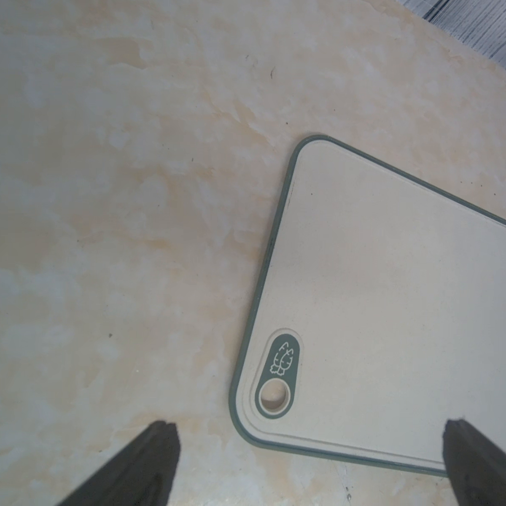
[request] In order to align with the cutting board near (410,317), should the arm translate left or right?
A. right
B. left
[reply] A
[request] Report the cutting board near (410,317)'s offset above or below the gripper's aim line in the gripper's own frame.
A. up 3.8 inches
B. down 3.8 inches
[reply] B
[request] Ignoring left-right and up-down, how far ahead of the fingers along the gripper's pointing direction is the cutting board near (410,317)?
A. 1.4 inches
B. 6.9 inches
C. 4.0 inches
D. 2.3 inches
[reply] B
